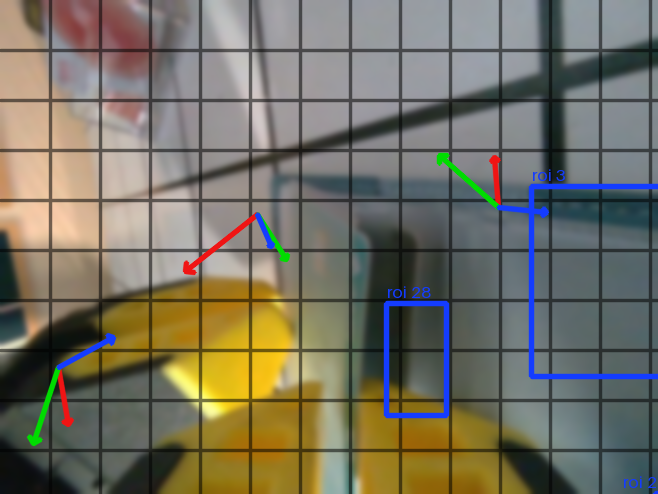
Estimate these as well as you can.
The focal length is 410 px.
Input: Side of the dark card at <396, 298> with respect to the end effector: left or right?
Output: Right
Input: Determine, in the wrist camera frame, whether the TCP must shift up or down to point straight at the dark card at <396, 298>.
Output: Up
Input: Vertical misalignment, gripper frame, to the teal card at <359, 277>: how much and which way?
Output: 1.3 inches up
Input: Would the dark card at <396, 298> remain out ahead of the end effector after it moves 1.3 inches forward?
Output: No
